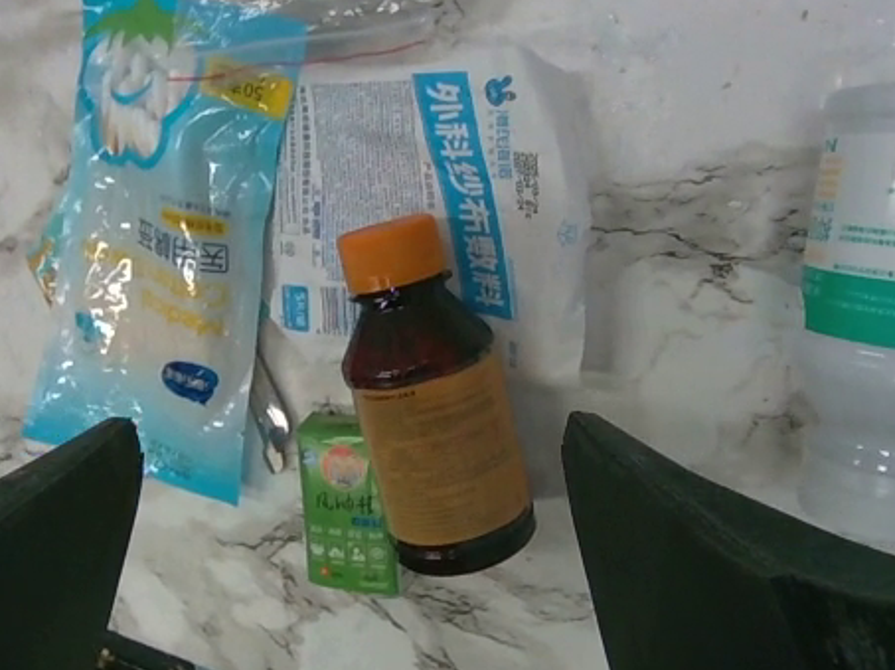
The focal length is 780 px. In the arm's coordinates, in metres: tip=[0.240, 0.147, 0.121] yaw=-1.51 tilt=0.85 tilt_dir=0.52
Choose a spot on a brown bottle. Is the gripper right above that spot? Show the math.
Brown bottle: pixel (421, 364)
Spot straight below the gripper: (468, 375)
Gap right in the image ≈ -0.011 m
Gap up in the image ≈ 0.003 m
Image right, in the arm's axes = (cos(yaw), sin(yaw)) = (cos(-1.51), sin(-1.51)) = (0.061, -0.998)
Image up, in the arm's axes = (-sin(yaw), cos(yaw)) = (0.998, 0.061)
Move = gap right * image right + gap up * image up = -0.011 * (0.061, -0.998) + 0.003 * (0.998, 0.061) = (0.002, 0.011) m
Goal = tip + move = (0.240, 0.147) + (0.002, 0.011) = (0.242, 0.158) m
Length of the move = sqrt(0.002^2 + 0.011^2) = 0.011 m
Lined up (within 0.02 m)? 0.011 < 0.02, so yes
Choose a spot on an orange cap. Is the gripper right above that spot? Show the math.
Orange cap: pixel (390, 255)
Spot straight below the gripper: (468, 375)
Gap right in the image ≈ -0.020 m
Gap up in the image ≈ 0.031 m
Image right, in the arm's axes = (cos(yaw), sin(yaw)) = (cos(-1.51), sin(-1.51)) = (0.061, -0.998)
Image up, in the arm's axes = (-sin(yaw), cos(yaw)) = (0.998, 0.061)
Move = gap right * image right + gap up * image up = -0.020 * (0.061, -0.998) + 0.031 * (0.998, 0.061) = (0.030, 0.022) m
Goal = tip + move = (0.240, 0.147) + (0.030, 0.022) = (0.270, 0.169) m
Length of the move = sqrt(0.030^2 + 0.022^2) = 0.037 m
Lined up (within 0.02 m)? 0.037 >= 0.02, so no
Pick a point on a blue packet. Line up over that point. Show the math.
Blue packet: pixel (153, 242)
Spot straight below the gripper: (468, 375)
Gap right in the image ≈ -0.123 m
Gap up in the image ≈ 0.036 m
Image right, in the arm's axes = (cos(yaw), sin(yaw)) = (cos(-1.51), sin(-1.51)) = (0.061, -0.998)
Image up, in the arm's axes = (-sin(yaw), cos(yaw)) = (0.998, 0.061)
Move = gap right * image right + gap up * image up = -0.123 * (0.061, -0.998) + 0.036 * (0.998, 0.061) = (0.028, 0.125) m
Goal = tip + move = (0.240, 0.147) + (0.028, 0.125) = (0.268, 0.272) m
Length of the move = sqrt(0.028^2 + 0.125^2) = 0.128 m
Lined up already (within 0.02 m)? 0.128 >= 0.02, so no
